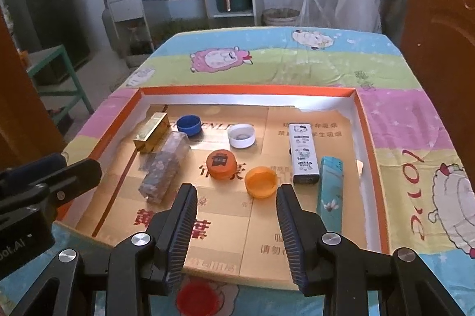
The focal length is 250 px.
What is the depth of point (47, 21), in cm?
181.6
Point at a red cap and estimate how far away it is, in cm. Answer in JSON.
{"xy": [197, 298], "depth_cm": 15.9}
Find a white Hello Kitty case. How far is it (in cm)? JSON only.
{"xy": [303, 152], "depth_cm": 24.7}
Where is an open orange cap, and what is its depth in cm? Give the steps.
Pixel: (261, 181)
Opposite edges: (245, 186), (277, 178)
Apparent size = √((277 − 245)² + (186 − 178)²) = 33 px
Actual size ≈ 3.1 cm
Depth = focal length × actual size / apparent size = 250 × 3.1 / 33 = 23.5 cm
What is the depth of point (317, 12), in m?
1.15
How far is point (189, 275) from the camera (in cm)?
17.2
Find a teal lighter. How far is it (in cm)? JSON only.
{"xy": [329, 193], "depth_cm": 20.8}
